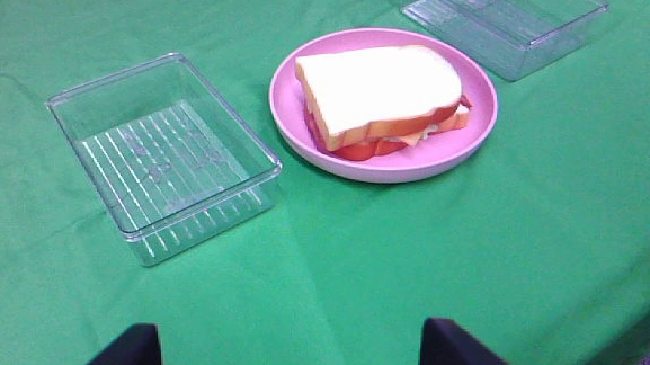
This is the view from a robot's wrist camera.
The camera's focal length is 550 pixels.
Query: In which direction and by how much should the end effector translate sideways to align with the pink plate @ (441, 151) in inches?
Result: right 5.7 inches
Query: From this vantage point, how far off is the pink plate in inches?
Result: around 19.9 inches
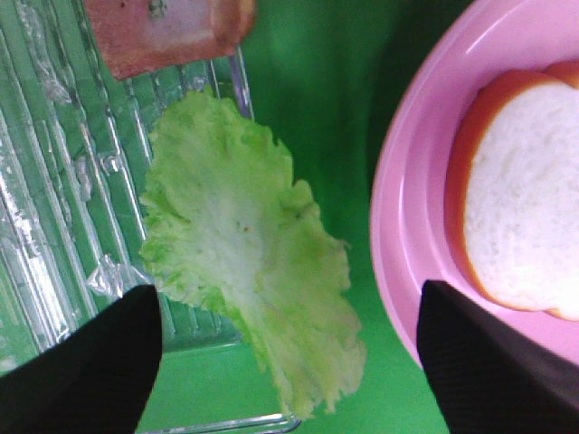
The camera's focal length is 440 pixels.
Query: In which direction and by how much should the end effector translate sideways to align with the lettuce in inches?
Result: left 0.7 inches
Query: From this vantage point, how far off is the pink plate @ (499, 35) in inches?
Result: around 6.3 inches
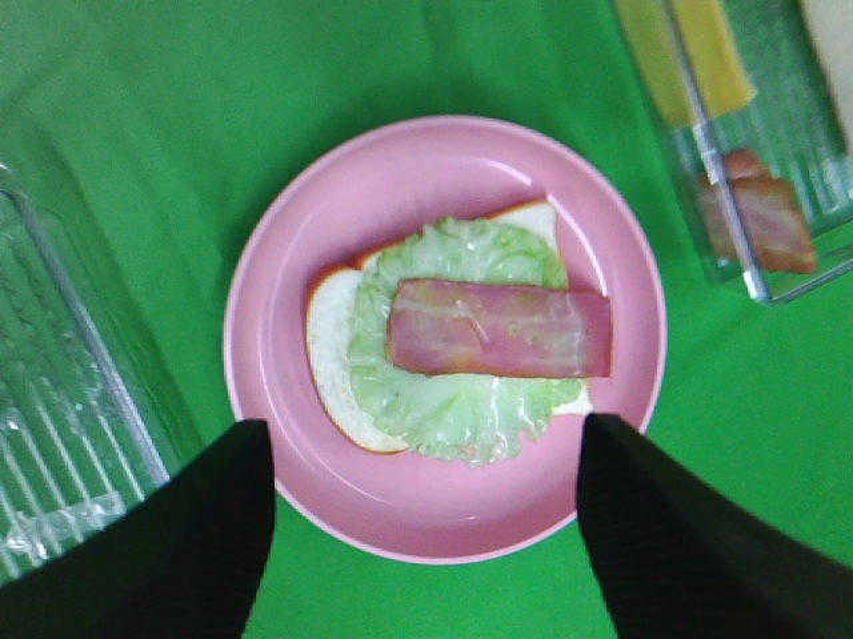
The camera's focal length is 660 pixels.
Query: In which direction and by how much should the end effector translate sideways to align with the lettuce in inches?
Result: right 1.0 inches
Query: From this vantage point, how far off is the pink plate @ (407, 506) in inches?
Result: around 13.2 inches
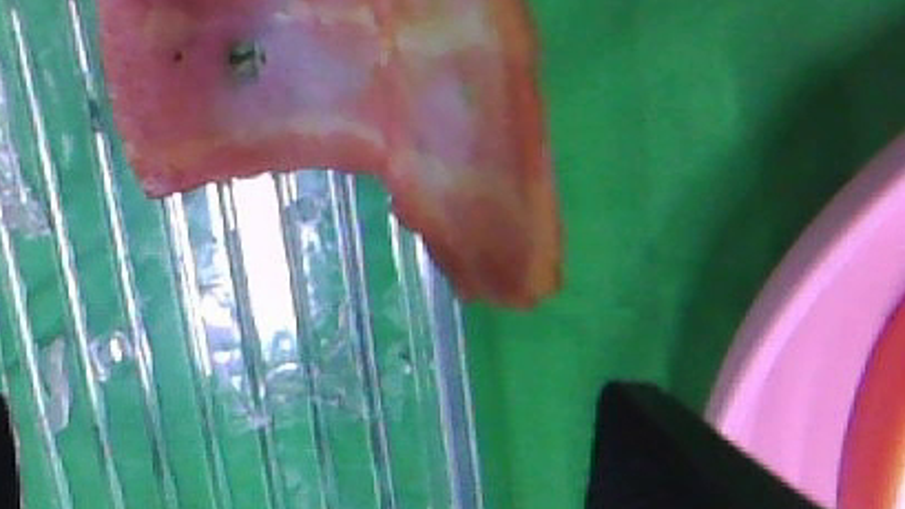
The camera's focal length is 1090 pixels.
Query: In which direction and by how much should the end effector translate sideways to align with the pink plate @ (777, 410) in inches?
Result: right 3.4 inches
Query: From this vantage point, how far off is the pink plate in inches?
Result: around 7.8 inches
